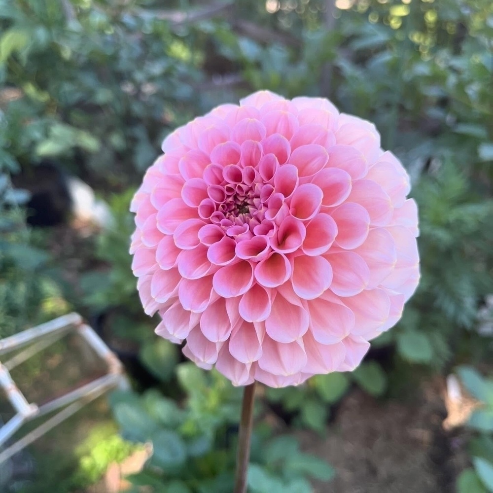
Q1. depth from camera for the curled petal seen at (286, 320)
A1. 21.8 cm

Q2. For this image, determine the depth of the point at (238, 203).
A2. 23.3 cm

Q3. Estimate the camera's range to the pink petal seen at (378, 255).
A3. 21.6 cm

Q4. From this vantage point, how far off is the round flower shape?
A4. 22.5 cm

Q5. Find the real distance, not the image one, between the pink petal seen at (378, 255) and the round flower shape seen at (276, 238).
A5. 3.8 cm

Q6. From where this photo was taken, how far away is the point at (258, 325)?
A6. 21.8 cm

Q7. Report the point-to-point distance between the point at (238, 203) and the curled petal seen at (286, 320).
A7. 4.9 cm

Q8. Could you estimate how far the point at (177, 169) is from the camera?
A8. 23.8 cm

